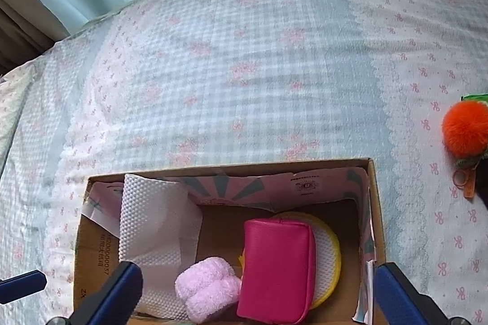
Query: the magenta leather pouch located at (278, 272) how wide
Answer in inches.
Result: 2.6 in, roughly.
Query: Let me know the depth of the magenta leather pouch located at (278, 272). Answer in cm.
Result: The depth is 24.5 cm.
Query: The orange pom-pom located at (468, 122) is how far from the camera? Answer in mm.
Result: About 236 mm.
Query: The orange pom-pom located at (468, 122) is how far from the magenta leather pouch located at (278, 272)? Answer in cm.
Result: It's about 26.7 cm.
